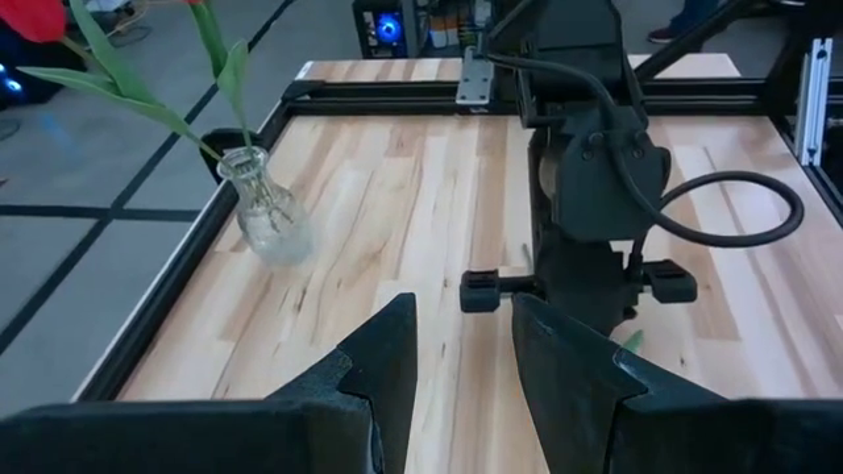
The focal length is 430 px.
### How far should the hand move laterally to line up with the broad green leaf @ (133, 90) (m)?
Left: 0.221 m.

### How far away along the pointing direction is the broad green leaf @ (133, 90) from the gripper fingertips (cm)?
22.5 cm.

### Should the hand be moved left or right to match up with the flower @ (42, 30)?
Left.

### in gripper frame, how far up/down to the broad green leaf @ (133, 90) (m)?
Up: 0.054 m.

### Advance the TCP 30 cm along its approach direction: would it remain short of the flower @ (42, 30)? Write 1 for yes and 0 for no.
0

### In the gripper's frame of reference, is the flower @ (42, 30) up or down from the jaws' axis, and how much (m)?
Up: 0.087 m.

